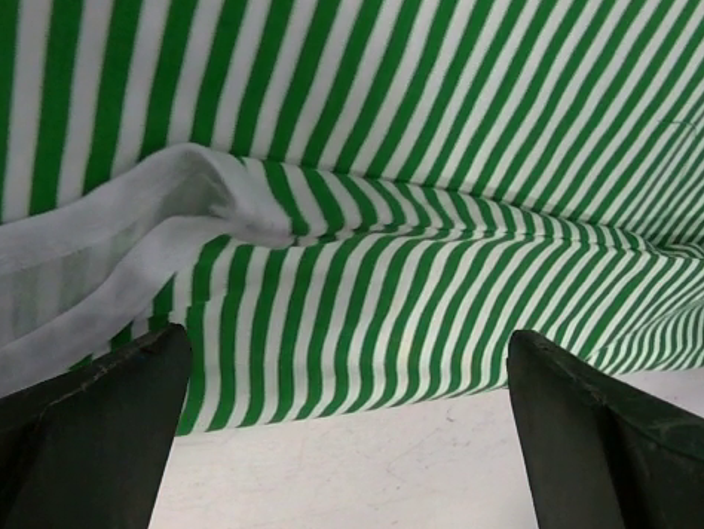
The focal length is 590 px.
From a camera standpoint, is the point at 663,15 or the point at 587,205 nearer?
the point at 663,15

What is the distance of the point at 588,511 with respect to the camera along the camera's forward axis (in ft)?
0.306

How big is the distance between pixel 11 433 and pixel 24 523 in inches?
0.52

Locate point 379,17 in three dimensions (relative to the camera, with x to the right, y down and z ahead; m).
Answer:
(0.006, -0.056, 0.133)

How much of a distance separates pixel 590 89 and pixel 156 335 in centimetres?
14.2

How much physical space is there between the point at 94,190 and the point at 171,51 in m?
0.035

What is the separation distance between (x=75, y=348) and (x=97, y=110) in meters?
0.062

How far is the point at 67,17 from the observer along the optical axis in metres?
0.109

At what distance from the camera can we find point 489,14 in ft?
0.474

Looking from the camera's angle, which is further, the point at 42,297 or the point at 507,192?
the point at 507,192

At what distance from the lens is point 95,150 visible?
4.96 inches

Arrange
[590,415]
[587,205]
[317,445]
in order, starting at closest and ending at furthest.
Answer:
1. [590,415]
2. [587,205]
3. [317,445]

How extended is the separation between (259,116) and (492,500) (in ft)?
1.002

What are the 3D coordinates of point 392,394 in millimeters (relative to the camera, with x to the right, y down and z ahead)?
(15, 47, 210)

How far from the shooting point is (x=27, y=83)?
0.113 metres

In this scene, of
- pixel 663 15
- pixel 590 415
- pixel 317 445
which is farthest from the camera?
pixel 317 445

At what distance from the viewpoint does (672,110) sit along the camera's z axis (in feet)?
0.635

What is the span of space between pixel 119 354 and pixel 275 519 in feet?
0.550

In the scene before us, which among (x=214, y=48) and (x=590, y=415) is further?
(x=214, y=48)

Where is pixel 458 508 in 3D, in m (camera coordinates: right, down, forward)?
(0.064, 0.146, 0.344)

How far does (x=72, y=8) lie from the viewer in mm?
108

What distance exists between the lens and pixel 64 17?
0.356 ft

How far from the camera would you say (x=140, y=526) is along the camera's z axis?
0.122m
